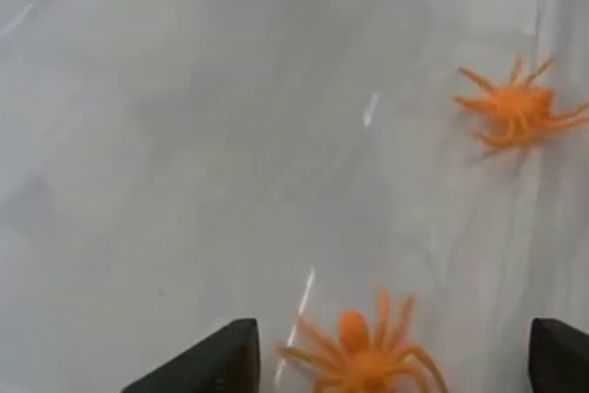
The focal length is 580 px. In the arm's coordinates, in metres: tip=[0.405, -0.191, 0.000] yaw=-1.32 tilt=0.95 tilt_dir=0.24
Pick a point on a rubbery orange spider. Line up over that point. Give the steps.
Rubbery orange spider: pixel (361, 361)
Going straight down, the gripper lands at: (397, 347)
Gap right in the image ≈ -0.007 m
Gap up in the image ≈ -0.002 m
Image right, in the arm's axes = (cos(yaw), sin(yaw)) = (cos(-1.32), sin(-1.32)) = (0.248, -0.969)
Image up, in the arm's axes = (-sin(yaw), cos(yaw)) = (0.969, 0.248)
Move = gap right × image right + gap up × image up = -0.007 × (0.248, -0.969) + (-0.002) × (0.969, 0.248) = (-0.004, 0.006) m
Goal = tip + move = (0.405, -0.191) + (-0.004, 0.006) = (0.401, -0.185) m
Length of the move = √((-0.004)² + 0.006²) = 0.007 m
Lined up to begin with (within 0.02 m)? 0.007 < 0.02, so yes
